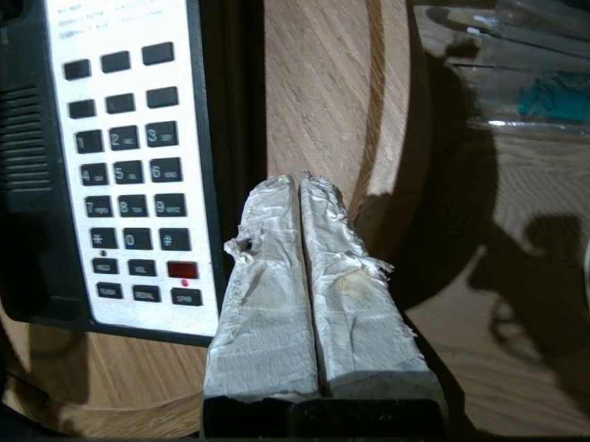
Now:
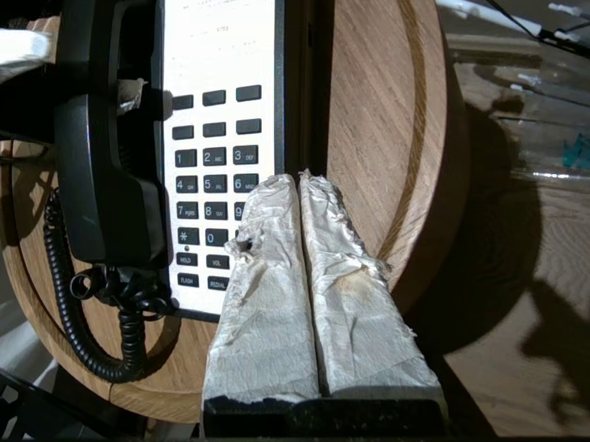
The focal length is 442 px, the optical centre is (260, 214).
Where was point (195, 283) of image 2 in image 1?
[118, 294]
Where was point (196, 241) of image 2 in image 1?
[113, 244]
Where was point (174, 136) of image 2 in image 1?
[72, 114]
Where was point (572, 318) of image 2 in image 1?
[528, 266]
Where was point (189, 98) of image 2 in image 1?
[85, 63]
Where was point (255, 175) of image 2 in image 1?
[176, 160]
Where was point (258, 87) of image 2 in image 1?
[169, 44]
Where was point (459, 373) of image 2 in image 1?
[421, 327]
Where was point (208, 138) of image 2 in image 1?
[114, 115]
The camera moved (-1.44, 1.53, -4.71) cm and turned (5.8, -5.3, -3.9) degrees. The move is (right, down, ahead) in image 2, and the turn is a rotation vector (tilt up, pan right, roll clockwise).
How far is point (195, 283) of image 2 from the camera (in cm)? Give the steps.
Match in image 1: (118, 294)
Lens distortion: small
With the camera's turn undone = (118, 294) rotated by (-5.8, 5.3, 3.9) degrees = (153, 330)
Shift in y = 330 - 283 = 47 px
Pixels from centre = 330 - 214 = 116 px
Depth = (focal length · move down - pixels from centre · move ahead) / shift = (442 · 1.53 - 116 · (-4.71)) / 47 = (676.26 - (-546.36)) / 47 = 1222.62 / 47 = 26.0 cm
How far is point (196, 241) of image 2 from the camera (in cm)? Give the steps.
Match in image 1: (113, 244)
Lens distortion: small
With the camera's turn undone = (113, 244) rotated by (-5.8, 5.3, 3.9) degrees = (153, 279)
Shift in x = 153 - 196 = -43 px
Pixels from centre = 153 - 260 = -107 px
Depth = (focal length · move right - pixels from centre · move ahead) / shift = (442 · (-1.44) - (-107) · (-4.71)) / (-43) = (-636.48 - 503.97) / (-43) = -1140.45 / (-43) = 26.5 cm
